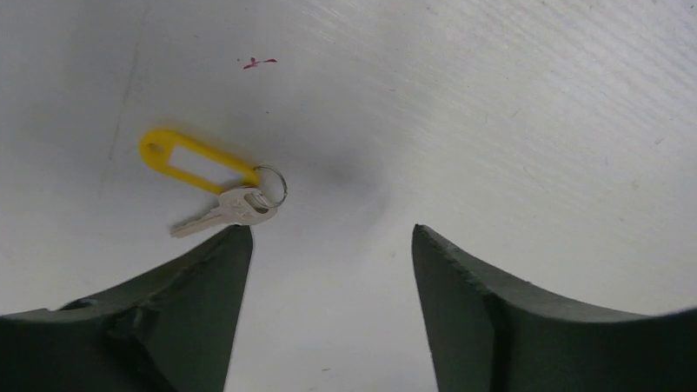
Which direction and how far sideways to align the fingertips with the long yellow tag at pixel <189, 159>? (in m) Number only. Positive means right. -0.058
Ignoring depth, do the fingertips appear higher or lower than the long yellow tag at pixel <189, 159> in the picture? Lower.
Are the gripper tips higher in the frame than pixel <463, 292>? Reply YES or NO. YES.
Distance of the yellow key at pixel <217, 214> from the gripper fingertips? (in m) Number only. 0.060
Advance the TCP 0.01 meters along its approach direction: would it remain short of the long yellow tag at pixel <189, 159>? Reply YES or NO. YES.
